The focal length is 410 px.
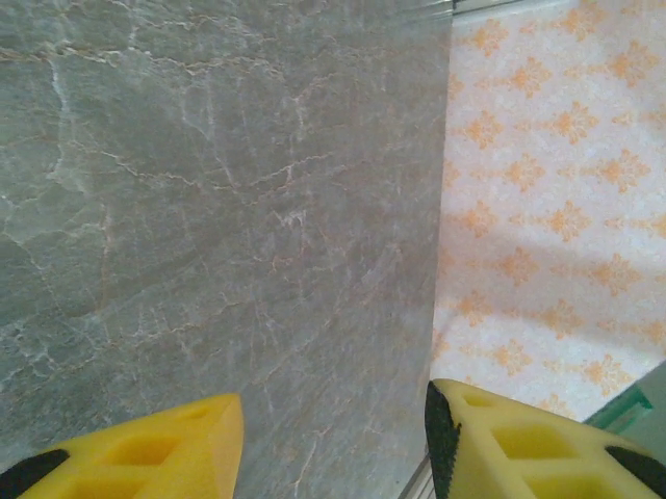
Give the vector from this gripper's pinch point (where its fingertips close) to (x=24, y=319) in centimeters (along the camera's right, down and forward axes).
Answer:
(-10.3, -1.2, 4.2)

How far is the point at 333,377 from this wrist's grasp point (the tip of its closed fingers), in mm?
245

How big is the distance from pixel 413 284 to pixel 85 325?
0.390 metres

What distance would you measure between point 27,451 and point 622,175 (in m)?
0.666

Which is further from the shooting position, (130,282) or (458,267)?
(458,267)

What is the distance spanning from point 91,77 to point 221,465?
0.467 feet

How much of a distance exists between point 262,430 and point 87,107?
201 millimetres

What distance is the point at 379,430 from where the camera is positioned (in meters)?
0.426

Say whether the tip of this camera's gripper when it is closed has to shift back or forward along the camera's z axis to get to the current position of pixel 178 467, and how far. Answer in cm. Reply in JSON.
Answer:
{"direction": "back", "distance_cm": 3.3}

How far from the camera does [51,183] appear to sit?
0.457 feet

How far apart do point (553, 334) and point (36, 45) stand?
2.127 feet

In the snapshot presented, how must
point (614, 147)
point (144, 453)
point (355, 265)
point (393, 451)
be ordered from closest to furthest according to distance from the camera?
point (144, 453) < point (355, 265) < point (393, 451) < point (614, 147)

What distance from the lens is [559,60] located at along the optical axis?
1.916 feet

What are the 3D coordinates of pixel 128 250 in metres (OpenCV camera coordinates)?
(-0.081, 0.000, 0.166)

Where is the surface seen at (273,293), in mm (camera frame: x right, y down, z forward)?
(-34, 27, 253)

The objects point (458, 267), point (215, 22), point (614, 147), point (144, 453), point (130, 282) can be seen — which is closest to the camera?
point (144, 453)

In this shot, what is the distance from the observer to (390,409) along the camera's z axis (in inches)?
17.75

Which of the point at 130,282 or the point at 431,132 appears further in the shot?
the point at 431,132

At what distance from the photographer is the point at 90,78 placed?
0.148 meters

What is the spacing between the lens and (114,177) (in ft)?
0.523

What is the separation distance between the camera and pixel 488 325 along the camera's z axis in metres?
0.634

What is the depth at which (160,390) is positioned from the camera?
0.185 meters

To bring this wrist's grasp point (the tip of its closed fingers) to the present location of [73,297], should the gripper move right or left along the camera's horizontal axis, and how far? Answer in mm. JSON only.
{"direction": "left", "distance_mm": 94}

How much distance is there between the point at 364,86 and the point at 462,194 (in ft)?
1.200

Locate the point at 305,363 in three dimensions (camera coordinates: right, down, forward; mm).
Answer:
(-16, 80, 291)

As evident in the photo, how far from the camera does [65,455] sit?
0.064 m

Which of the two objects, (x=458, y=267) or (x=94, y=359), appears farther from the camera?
(x=458, y=267)
